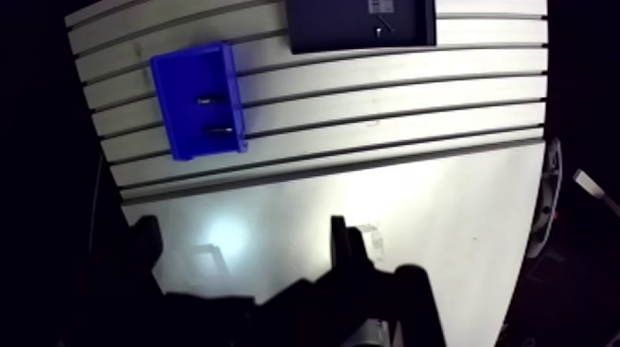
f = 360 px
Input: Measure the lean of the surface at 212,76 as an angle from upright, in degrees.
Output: roughly 88 degrees
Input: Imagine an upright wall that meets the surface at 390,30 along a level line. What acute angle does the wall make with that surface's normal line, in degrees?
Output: roughly 2 degrees
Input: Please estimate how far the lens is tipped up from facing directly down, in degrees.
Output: roughly 24 degrees
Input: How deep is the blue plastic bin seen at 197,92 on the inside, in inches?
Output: roughly 3 in
